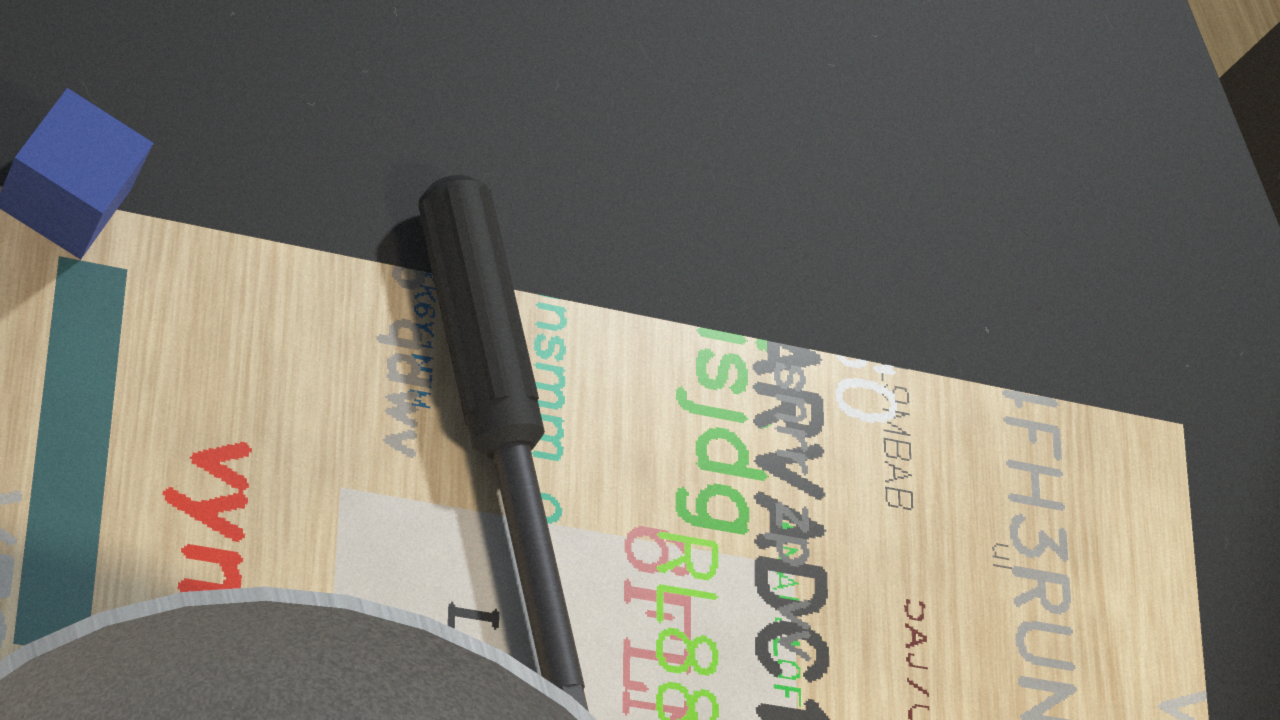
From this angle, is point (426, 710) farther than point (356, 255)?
No

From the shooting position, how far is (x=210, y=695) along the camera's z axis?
59.1cm

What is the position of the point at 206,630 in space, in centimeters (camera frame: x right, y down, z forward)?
(-8.7, 5.4, 57.4)

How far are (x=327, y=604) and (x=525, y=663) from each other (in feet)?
0.340

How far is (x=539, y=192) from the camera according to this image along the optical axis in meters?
0.728

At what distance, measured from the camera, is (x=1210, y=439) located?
0.777 m

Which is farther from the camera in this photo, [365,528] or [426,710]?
[365,528]

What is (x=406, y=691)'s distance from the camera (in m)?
0.596

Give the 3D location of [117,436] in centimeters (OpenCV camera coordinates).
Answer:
(-11.9, 1.7, 65.4)

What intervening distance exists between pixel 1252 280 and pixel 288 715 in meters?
0.336

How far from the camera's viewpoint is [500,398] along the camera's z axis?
67.6 centimetres

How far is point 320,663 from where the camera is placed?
59.1cm

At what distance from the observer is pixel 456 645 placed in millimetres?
581

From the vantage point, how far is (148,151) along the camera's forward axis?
0.664m

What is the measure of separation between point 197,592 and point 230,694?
3.7 cm

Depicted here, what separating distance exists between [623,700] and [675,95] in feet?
0.564

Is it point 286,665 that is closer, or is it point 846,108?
point 286,665
